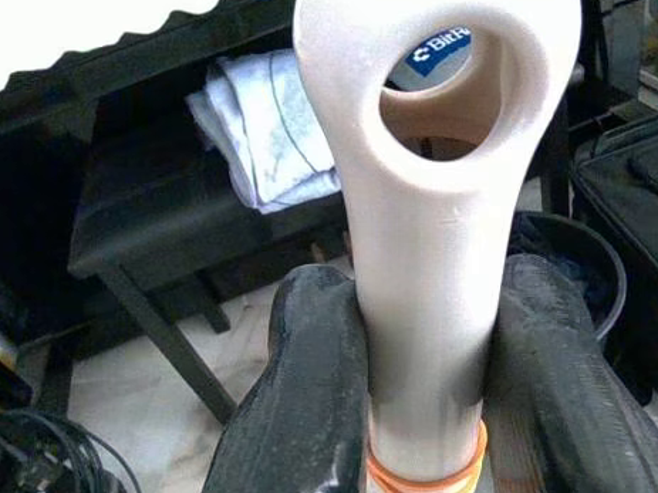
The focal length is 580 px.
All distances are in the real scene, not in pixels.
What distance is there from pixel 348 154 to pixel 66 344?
123.2cm

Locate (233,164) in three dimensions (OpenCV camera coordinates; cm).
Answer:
(-11.0, -9.7, 69.7)

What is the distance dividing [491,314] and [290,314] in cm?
2.8

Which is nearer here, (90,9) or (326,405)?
(326,405)

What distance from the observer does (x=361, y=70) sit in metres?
0.061

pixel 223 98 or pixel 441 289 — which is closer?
pixel 441 289

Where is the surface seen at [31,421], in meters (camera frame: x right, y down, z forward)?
(-0.397, 0.235, 0.800)

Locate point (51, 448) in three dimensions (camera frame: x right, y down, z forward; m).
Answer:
(-0.363, 0.266, 0.780)

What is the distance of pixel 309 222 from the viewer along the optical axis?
2.413 ft

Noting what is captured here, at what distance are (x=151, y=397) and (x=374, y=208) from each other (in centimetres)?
111.5

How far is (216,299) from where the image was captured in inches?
46.27

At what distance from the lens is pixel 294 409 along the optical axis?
63mm

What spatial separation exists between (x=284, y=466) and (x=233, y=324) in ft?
3.745

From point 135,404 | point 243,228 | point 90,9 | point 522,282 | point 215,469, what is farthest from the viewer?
point 135,404

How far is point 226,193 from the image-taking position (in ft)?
2.317

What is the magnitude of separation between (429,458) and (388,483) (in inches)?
0.49

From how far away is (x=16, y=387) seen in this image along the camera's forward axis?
1.011 meters

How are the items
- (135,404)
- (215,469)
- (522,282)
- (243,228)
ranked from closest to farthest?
1. (215,469)
2. (522,282)
3. (243,228)
4. (135,404)

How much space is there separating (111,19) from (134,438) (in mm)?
712

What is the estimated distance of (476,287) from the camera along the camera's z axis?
7.5 cm

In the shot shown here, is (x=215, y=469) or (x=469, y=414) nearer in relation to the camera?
(x=215, y=469)

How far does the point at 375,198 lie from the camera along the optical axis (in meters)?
0.067

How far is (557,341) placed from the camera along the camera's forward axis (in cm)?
7.0
